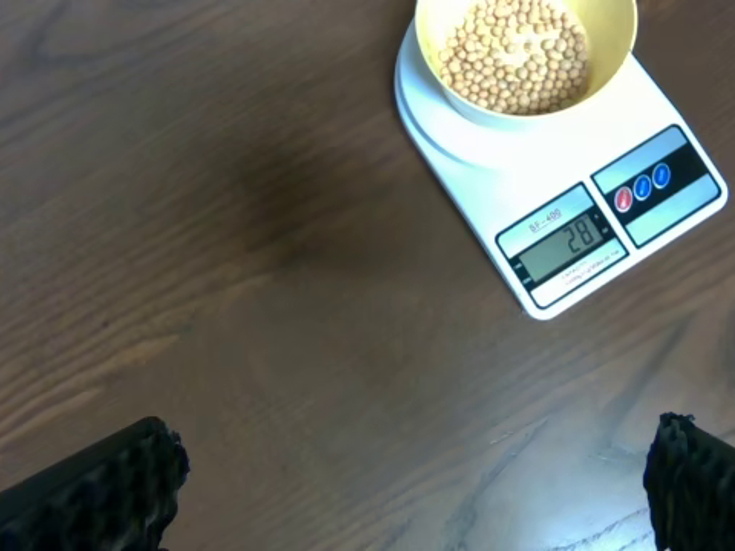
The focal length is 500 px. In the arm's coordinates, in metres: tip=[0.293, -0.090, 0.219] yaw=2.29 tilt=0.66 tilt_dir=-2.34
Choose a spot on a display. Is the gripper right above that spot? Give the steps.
Display: at (570, 242)
Going straight down, the gripper lands at: (437, 401)
Error right in the image ≈ 0.082 m
Error up in the image ≈ 0.098 m
Image right, in the arm's axes = (cos(yaw), sin(yaw)) = (cos(2.29), sin(2.29)) = (-0.659, 0.752)
Image up, in the arm's axes = (-sin(yaw), cos(yaw)) = (-0.752, -0.659)
Move = error right * image right + error up * image up = 0.082 * (-0.659, 0.752) + 0.098 * (-0.752, -0.659) = (-0.128, -0.003) m
Goal = tip + move = (0.293, -0.090) + (-0.128, -0.003) = (0.165, -0.093) m
Distance to move = sqrt((-0.128)^2 + (-0.003)^2) = 0.128 m
Lined up (within 0.02 m)? 0.128 >= 0.02, so no
